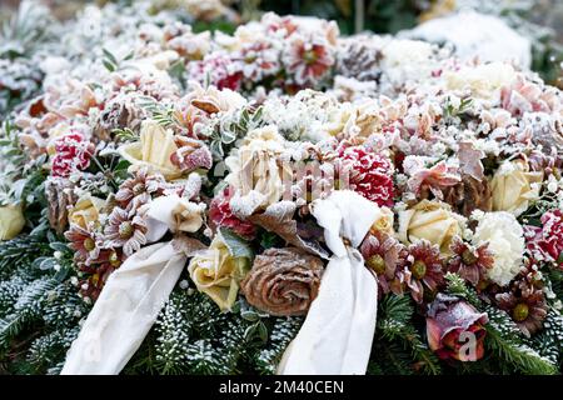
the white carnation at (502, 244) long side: 65 millimetres
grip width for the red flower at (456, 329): 55 millimetres
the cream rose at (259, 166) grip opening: 59 millimetres
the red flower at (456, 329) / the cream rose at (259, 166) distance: 223 millimetres
